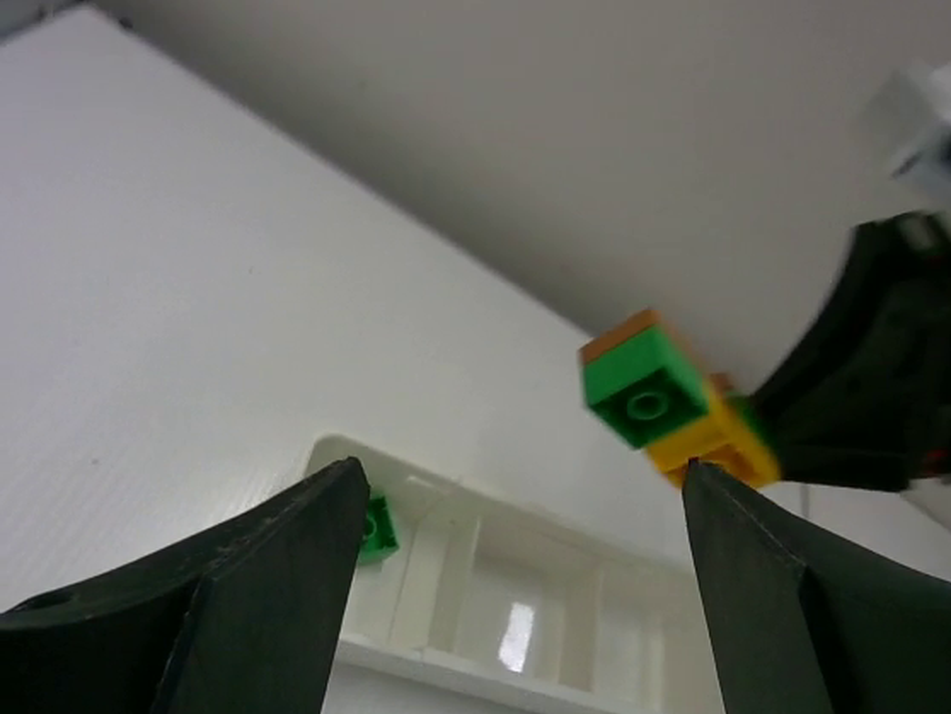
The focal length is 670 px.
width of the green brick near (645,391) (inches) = 1.4
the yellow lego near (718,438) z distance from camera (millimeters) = 242
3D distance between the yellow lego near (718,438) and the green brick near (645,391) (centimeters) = 4.0
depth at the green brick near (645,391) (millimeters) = 222
